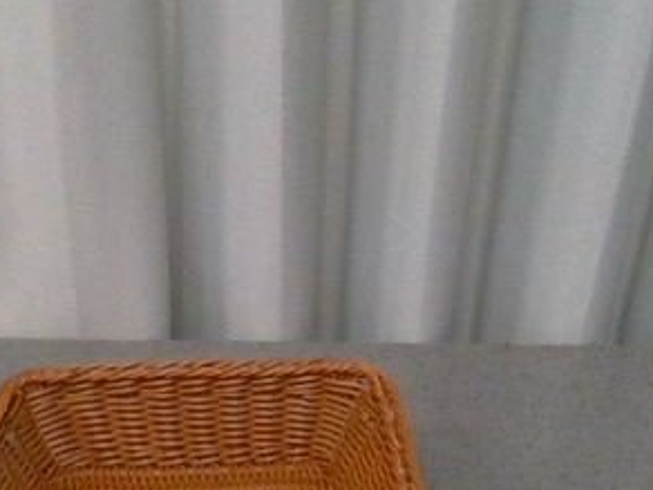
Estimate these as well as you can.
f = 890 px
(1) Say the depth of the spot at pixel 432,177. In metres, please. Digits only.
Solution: 0.675
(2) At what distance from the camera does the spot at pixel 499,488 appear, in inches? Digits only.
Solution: 21.6
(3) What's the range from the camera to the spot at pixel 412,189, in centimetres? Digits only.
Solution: 68.7
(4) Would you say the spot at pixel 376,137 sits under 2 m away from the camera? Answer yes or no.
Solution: yes
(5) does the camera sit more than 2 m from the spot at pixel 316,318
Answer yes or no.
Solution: no
